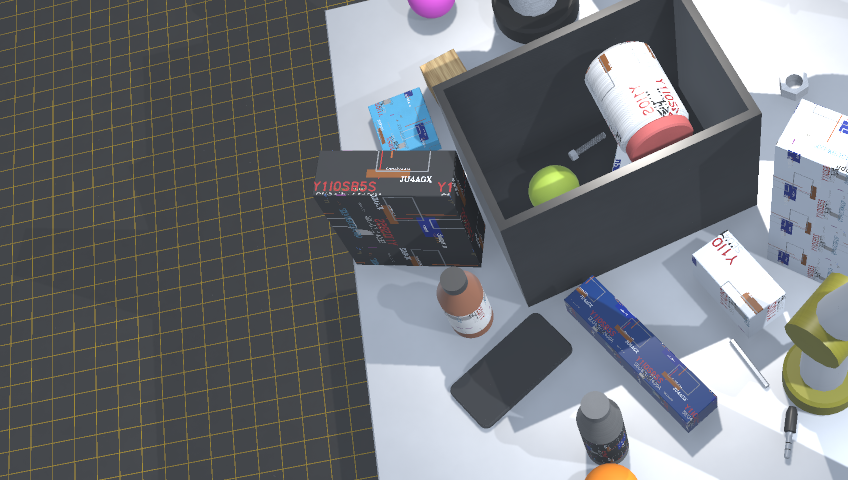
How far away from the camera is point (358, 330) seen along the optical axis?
7.556 ft

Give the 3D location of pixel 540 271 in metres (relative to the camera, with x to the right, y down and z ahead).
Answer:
(0.133, 0.036, 1.466)

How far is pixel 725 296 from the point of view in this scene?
1442 mm

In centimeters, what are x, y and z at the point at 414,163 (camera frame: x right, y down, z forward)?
(-1.1, -8.5, 142.4)

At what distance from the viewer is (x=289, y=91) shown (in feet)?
8.368

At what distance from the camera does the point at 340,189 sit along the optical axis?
143.0 centimetres

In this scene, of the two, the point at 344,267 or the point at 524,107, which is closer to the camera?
the point at 524,107

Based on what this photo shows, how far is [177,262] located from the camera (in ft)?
8.010

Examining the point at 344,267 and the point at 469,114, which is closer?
the point at 469,114

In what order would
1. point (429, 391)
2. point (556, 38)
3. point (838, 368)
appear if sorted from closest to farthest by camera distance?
1. point (838, 368)
2. point (556, 38)
3. point (429, 391)

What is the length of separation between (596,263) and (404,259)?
0.239 meters

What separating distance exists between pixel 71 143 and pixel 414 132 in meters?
1.199

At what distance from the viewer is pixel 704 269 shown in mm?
1450

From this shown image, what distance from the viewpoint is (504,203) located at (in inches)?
63.03

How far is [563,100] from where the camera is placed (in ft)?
5.068

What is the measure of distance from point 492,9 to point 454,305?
47.6 centimetres

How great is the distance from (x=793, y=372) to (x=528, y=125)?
1.407 feet

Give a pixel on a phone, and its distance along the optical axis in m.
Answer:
(511,370), 1.503 m
